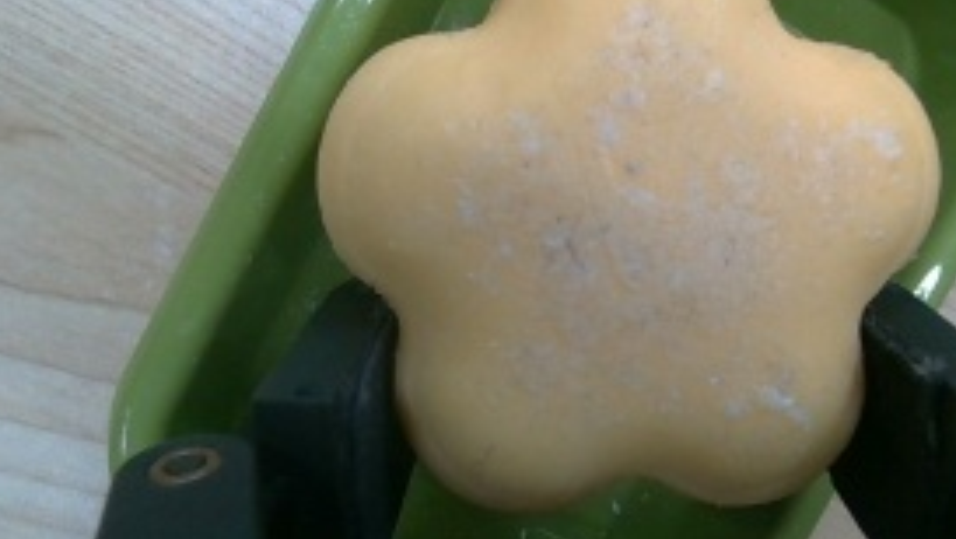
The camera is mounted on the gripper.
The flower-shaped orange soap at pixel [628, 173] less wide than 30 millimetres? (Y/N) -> N
